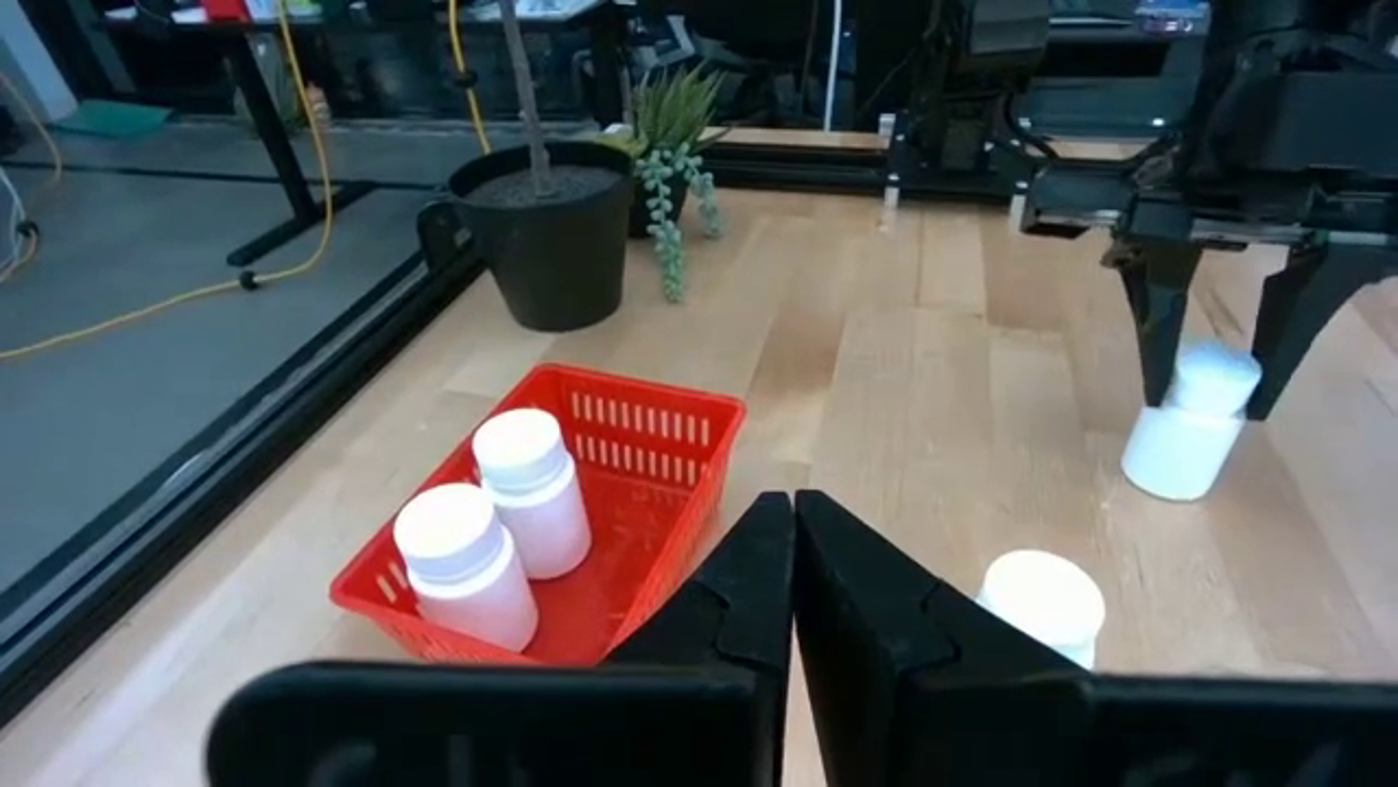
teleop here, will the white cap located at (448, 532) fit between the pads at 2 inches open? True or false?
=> true
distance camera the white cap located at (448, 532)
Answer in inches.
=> approx. 9.9 inches
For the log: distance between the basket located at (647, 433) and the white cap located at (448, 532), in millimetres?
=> approx. 120 millimetres
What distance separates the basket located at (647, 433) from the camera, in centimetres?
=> approx. 34.9 centimetres
